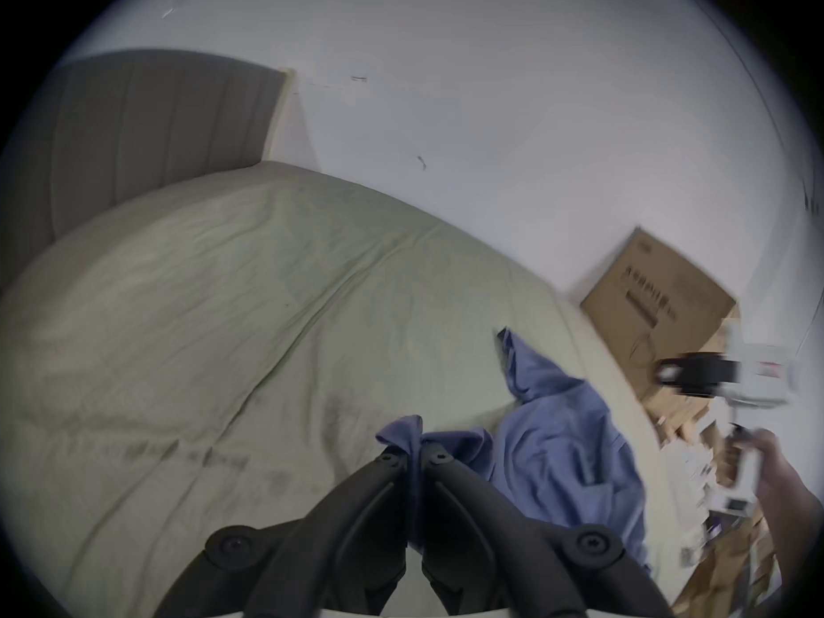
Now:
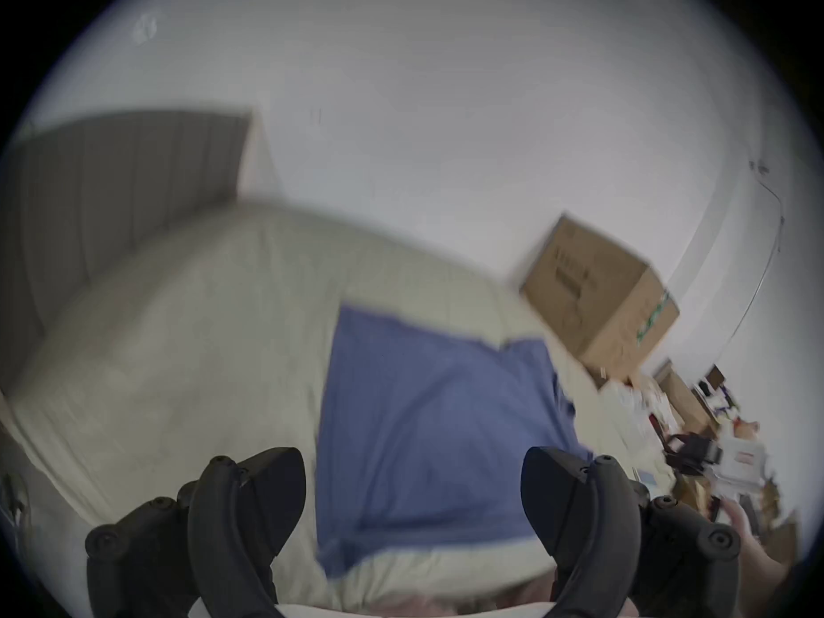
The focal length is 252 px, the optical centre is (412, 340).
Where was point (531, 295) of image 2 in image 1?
[594, 315]
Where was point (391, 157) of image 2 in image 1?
[449, 128]
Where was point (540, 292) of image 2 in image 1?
[604, 313]
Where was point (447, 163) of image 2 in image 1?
[516, 144]
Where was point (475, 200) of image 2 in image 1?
[544, 193]
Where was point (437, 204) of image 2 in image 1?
[500, 191]
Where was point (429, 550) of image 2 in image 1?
out of view
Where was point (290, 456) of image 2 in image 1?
on the gripper
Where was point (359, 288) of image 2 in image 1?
[392, 271]
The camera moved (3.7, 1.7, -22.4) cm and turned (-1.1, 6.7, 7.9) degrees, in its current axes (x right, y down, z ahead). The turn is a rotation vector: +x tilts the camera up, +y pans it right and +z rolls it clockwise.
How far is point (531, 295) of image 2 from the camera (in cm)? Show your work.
Match in image 1: (594, 315)
Lens distortion: too large to triangulate
Depth ≈ 125.0 cm
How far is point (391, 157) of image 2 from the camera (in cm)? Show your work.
Match in image 1: (449, 128)
Lens distortion: too large to triangulate
Depth ≈ 87.6 cm
